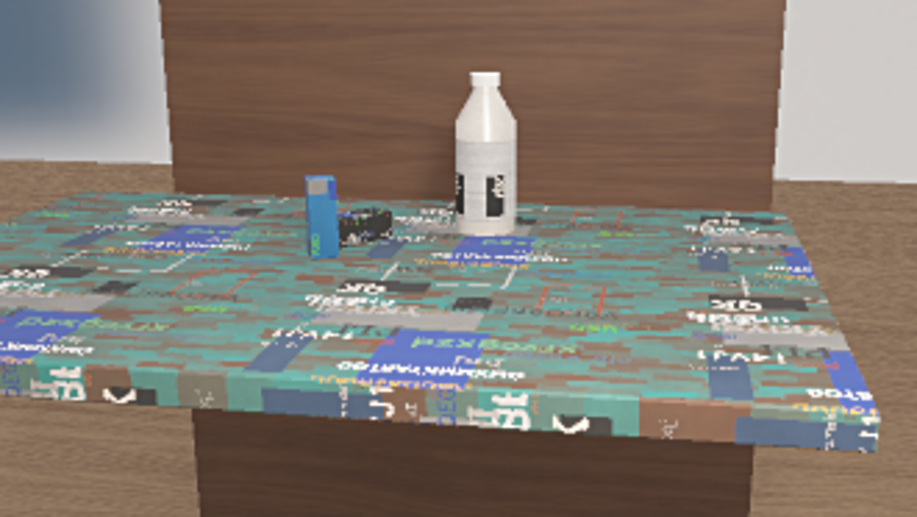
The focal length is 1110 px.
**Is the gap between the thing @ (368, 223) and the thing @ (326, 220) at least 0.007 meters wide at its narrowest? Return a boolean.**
true

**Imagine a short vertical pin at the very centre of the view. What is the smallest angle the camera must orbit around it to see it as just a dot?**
approximately 75°

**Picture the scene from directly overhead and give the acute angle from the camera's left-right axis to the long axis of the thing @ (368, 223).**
approximately 44°

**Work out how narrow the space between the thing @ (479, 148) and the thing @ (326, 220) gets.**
approximately 0.154 meters

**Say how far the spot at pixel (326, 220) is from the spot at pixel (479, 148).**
approximately 0.190 meters

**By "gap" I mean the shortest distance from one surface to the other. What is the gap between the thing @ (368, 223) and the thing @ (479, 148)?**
approximately 0.076 meters

